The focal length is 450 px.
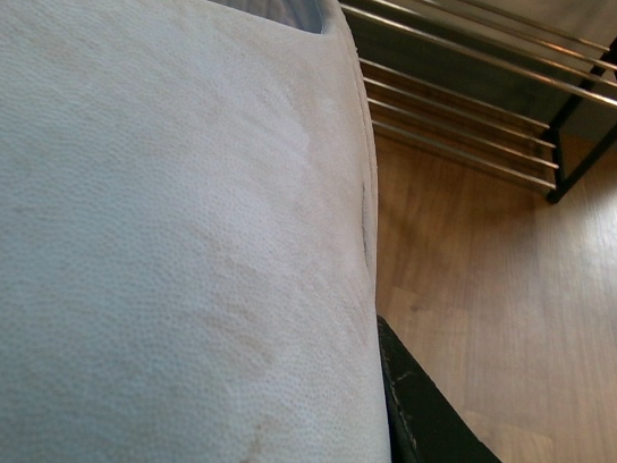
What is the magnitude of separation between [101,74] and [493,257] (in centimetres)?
69.9

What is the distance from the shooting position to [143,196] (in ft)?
0.192

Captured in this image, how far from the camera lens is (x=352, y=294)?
72mm

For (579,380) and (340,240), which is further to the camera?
(579,380)

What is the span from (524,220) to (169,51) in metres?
0.778

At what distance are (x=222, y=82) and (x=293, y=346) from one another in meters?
0.040

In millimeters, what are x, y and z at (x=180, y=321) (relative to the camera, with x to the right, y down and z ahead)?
(-16, 11, 57)

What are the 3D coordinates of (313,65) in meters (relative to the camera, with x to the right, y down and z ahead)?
(0.001, -0.030, 0.081)

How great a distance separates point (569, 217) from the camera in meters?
0.770

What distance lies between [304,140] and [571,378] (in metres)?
0.653

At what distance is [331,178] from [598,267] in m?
0.789

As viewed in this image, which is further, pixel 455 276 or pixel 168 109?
pixel 455 276

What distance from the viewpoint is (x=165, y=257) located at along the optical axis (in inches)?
2.27

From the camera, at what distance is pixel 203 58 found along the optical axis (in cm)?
6.8

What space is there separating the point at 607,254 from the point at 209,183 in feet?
2.767

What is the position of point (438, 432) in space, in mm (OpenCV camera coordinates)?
(19, 29, 65)

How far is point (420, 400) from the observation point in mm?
69

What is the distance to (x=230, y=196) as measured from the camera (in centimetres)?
6.2

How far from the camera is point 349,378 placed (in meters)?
0.070

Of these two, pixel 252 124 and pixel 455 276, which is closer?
pixel 252 124

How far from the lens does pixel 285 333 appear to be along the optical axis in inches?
2.42
